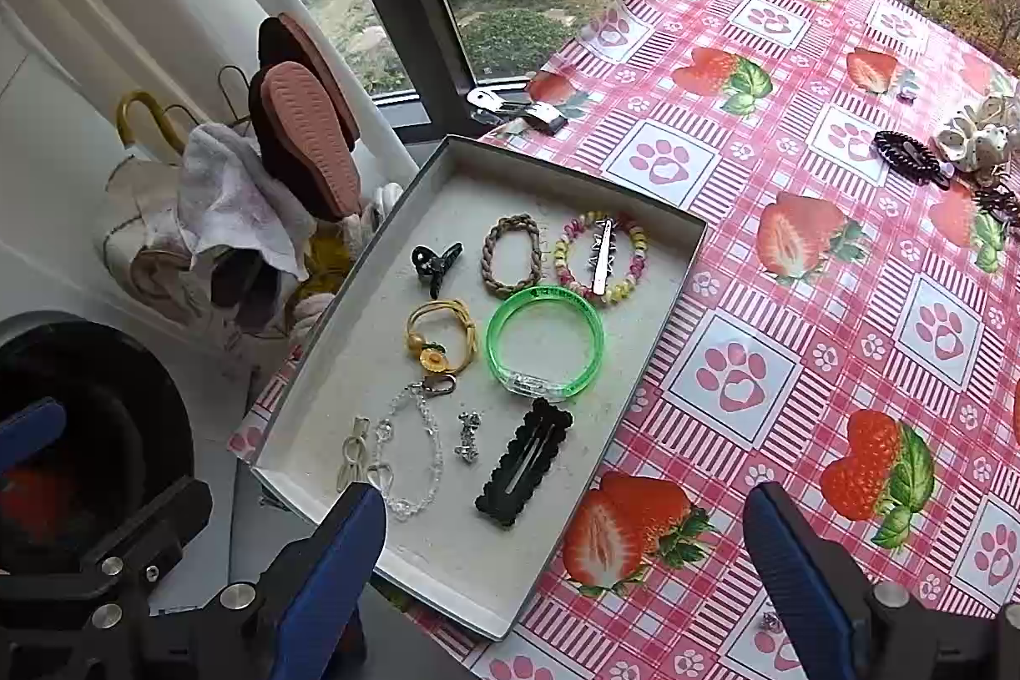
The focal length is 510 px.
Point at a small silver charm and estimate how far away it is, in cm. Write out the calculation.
Location: (472, 422)
Endpoints: (465, 462), (469, 411)
Size in the image = sqrt((469 - 465)**2 + (462 - 411)**2) = 51 px
Actual size ~ 3.3 cm
Depth = focal length * actual size / size in the image = 510 * 3.3 / 51 = 33.0 cm
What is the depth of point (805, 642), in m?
0.08
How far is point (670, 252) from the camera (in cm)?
35.2
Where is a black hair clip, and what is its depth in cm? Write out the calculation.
Location: (536, 440)
Endpoints: (491, 518), (557, 408)
Size in the image = sqrt((557 - 491)**2 + (518 - 408)**2) = 128 px
Actual size ~ 8.1 cm
Depth = focal length * actual size / size in the image = 510 * 8.1 / 128 = 32.3 cm
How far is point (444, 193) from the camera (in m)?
0.39
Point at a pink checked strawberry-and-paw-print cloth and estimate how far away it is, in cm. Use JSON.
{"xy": [962, 403], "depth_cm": 29.5}
